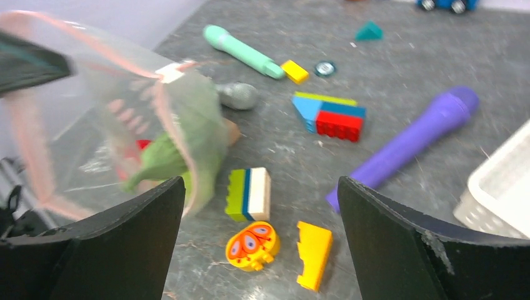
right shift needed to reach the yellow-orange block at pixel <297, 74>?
yes
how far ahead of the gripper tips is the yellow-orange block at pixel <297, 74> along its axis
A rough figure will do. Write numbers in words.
thirteen inches
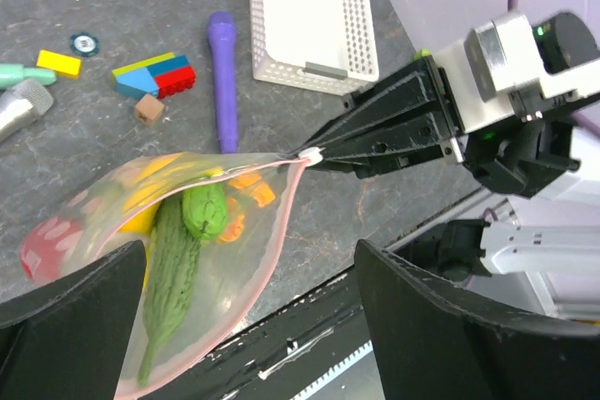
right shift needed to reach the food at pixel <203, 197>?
no
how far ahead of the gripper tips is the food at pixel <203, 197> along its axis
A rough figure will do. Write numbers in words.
five inches
